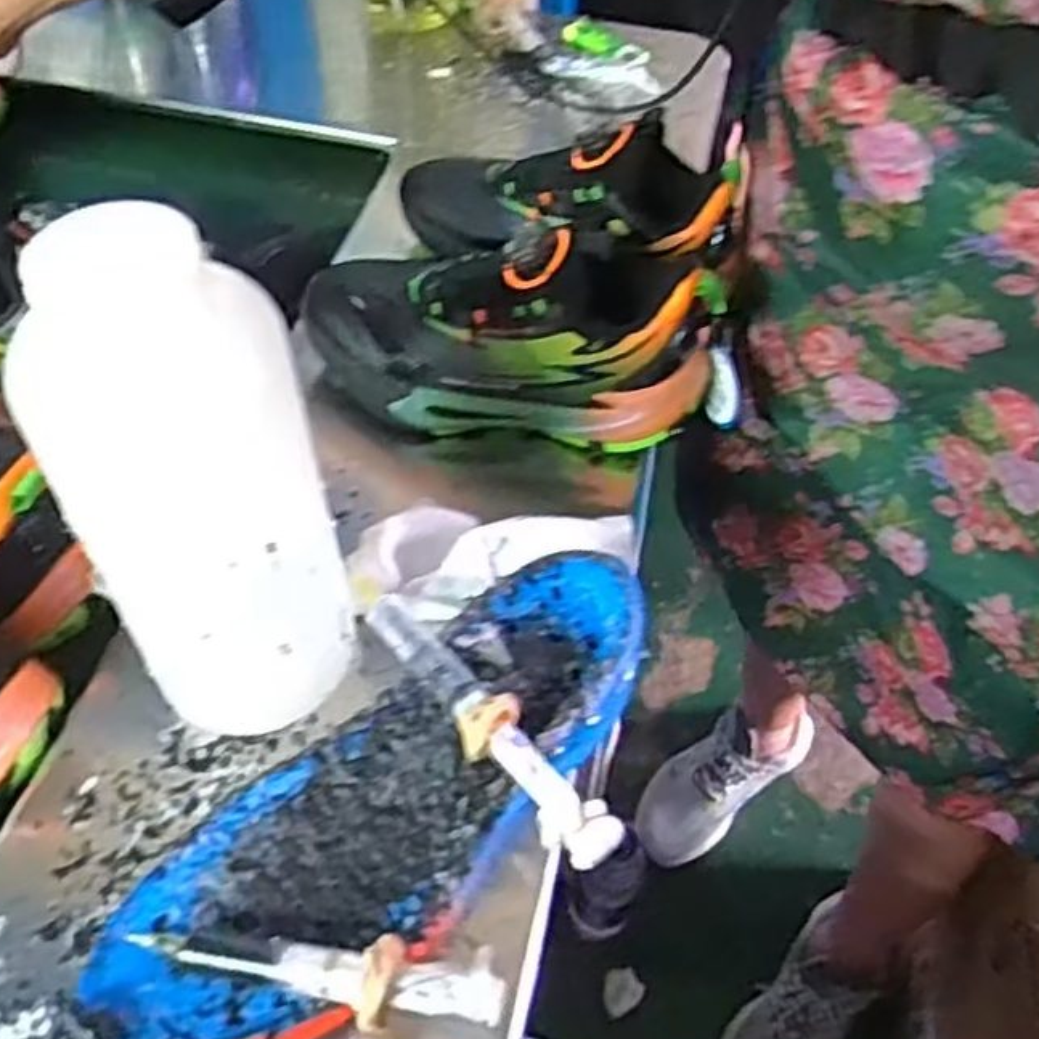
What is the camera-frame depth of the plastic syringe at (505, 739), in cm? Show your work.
Edge pixels: (374, 605), (607, 858)
Real size parallel to the image plane ≈ 14.8 cm
Apparent size = √((607 − 374)² + (858 − 605)²) = 344 px
Focal length ≈ 1060 px
Distance from the camera = focal length × real size ÷ apparent size = 1060 × 14.8 ÷ 344 = 45.6 cm
